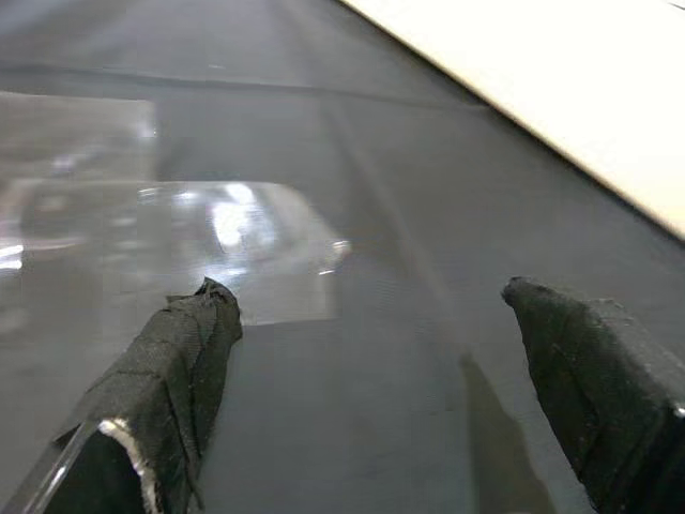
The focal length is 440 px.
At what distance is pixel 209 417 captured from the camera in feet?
0.273

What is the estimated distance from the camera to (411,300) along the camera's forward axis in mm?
141

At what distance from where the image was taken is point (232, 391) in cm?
9.9

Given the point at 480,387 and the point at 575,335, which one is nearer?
the point at 575,335

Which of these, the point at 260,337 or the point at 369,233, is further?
the point at 369,233

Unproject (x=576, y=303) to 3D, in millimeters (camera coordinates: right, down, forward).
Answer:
(41, 9, 78)

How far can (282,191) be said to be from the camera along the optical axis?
16.0 cm

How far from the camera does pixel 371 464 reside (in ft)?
0.328

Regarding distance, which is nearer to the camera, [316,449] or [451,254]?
[316,449]

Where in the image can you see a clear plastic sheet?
(161, 242)

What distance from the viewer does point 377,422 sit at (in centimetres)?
10.8

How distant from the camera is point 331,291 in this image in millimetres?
134

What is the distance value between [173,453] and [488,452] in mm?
78

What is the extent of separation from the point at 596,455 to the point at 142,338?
0.255ft

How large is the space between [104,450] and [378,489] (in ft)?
0.202

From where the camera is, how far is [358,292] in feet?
0.450

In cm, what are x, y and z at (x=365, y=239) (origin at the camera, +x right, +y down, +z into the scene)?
(0.6, -0.5, 15.6)

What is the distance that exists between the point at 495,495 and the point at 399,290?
64mm
